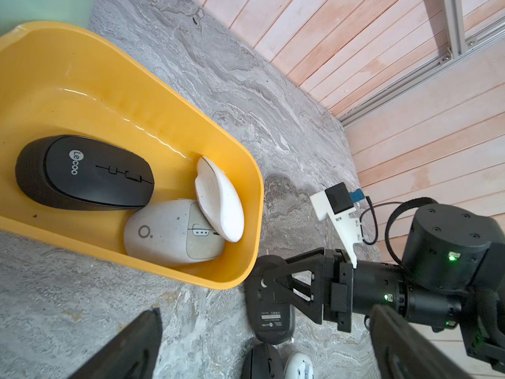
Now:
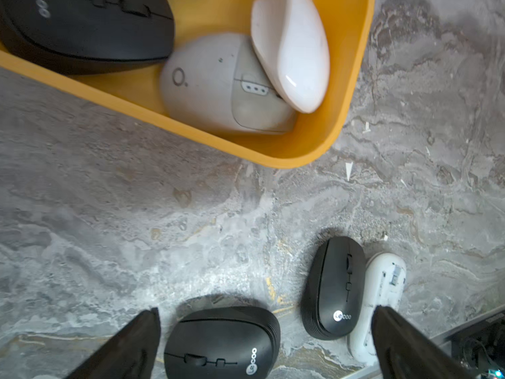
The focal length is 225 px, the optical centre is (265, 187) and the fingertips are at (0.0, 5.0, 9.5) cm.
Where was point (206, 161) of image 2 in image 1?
[151, 292]
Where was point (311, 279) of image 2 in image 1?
out of view
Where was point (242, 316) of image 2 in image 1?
out of view
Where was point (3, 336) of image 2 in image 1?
out of view
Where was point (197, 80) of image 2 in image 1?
[160, 233]
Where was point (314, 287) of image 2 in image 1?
out of view
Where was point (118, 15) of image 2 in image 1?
[122, 179]
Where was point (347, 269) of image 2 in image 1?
[270, 373]
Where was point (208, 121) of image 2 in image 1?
[164, 259]
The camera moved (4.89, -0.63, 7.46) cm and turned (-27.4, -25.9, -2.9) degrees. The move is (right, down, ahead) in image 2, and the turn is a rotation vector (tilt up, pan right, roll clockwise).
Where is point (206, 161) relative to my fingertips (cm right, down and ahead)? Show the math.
In image 1: (151, 292)
Lens distortion: small
Without the rotation = (151, 292) rotated by (27.4, 25.9, 2.9) degrees = (265, 169)
Disparity in x = 265 - 206 = 59 px
Pixels from centre = 265 - 265 = 0 px
Depth = (focal length * move right - pixels from centre * move ahead) / disparity = (225 * 4.89 - 0 * 7.46) / 59 = (1100.25 - 0) / 59 = 1100.25 / 59 = 18.6 cm
Right of the camera = (x - centre x) * depth / focal length = (206 - 265) * 18.6 / 225 = -4.9 cm
Down from the camera = (y - centre y) * depth / focal length = (161 - 187) * 18.6 / 225 = -2.1 cm
From the fingertips = (right, down, depth) - fingertips = (-4.9, -2.1, 18.6) - (0.0, 5.0, 9.5) = (-4.9, -7.1, 9.1) cm
Is that point where the fingertips would close? no
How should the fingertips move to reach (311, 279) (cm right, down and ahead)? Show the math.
In image 1: out of view, so can't triangulate
Depth: about 22.3 cm
Right of the camera: about 4.5 cm
Down from the camera: about 8.5 cm
From the fingertips = (right, down, depth) - fingertips = (4.5, 8.5, 22.3) - (0.0, 5.0, 9.5) = (4.5, 3.5, 12.8) cm
Is that point where the fingertips would close? no
